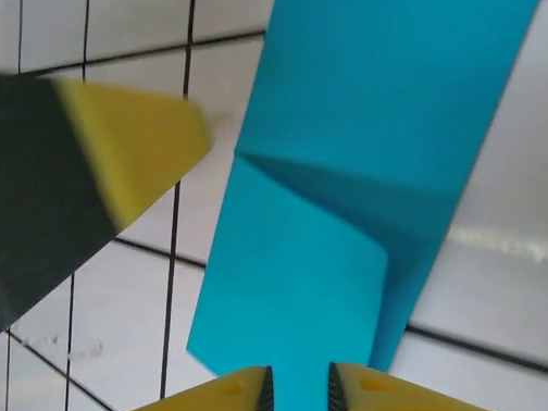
- Tell me how far into the scene the sheet near (378, 126) sits, measured from the camera.
[A] 12 inches [B] 6 inches
- B
- Measure point (216, 166) to the sheet near (378, 126), straight line.
- 3 inches.
- Looking at this photo, what's the depth of point (12, 281)?
[A] 4 inches [B] 2 inches [C] 6 inches
- A
